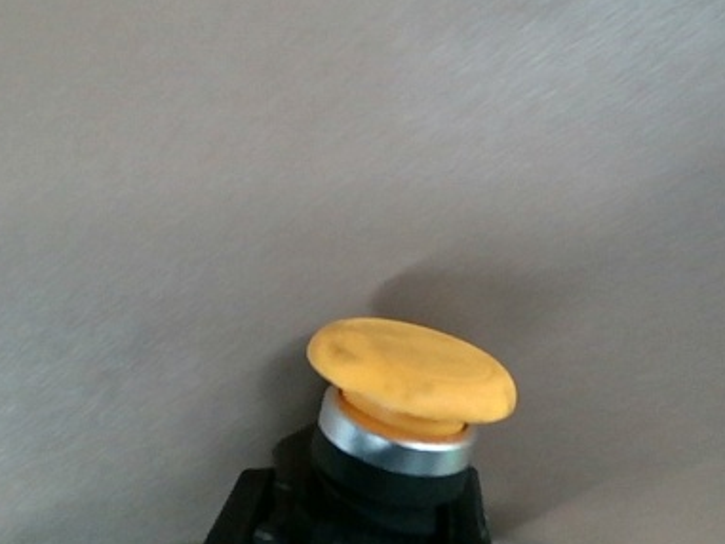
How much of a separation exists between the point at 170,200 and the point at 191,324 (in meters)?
0.027

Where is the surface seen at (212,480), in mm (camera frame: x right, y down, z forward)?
(-33, 46, 168)

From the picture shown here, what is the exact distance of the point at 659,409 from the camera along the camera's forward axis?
0.159m

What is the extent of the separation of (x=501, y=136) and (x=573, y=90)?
18mm

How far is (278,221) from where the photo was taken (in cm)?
16.0

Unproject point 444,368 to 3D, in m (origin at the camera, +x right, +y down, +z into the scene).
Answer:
(0.014, 0.017, 0.129)

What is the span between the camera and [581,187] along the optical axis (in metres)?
0.154

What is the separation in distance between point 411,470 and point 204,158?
7.9cm

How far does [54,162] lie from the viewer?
16.2 cm

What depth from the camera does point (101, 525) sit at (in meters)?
0.171

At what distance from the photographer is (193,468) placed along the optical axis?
16.8 centimetres

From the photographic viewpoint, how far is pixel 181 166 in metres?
0.160

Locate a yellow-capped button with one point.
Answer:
(410, 373)

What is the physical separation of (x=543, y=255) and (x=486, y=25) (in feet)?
0.165

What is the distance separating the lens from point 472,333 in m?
0.160
